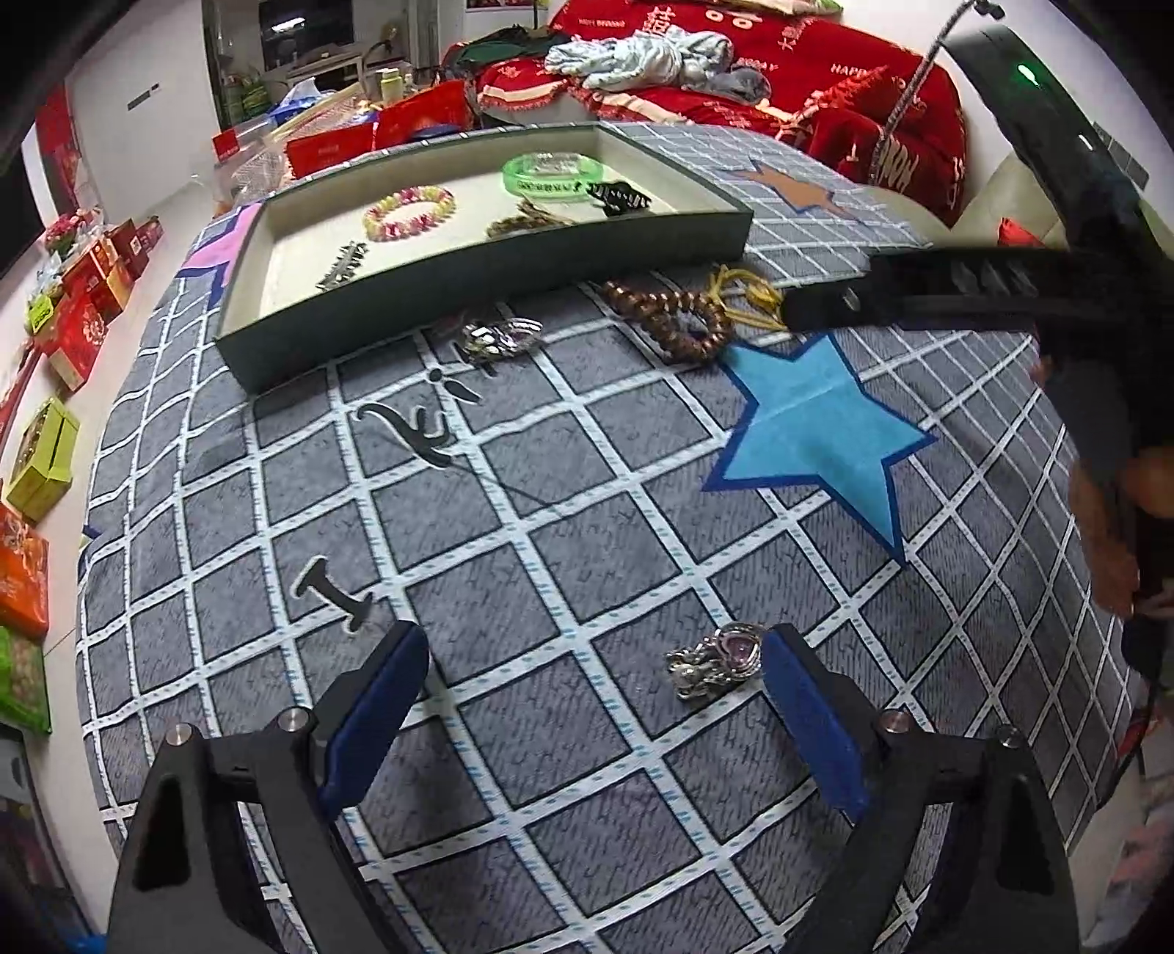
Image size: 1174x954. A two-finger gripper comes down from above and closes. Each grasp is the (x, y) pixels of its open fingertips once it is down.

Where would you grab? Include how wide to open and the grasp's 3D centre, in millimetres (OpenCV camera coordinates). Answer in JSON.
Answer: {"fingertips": [[580, 296], [754, 345]], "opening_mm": 83, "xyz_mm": [35, -84, 193]}

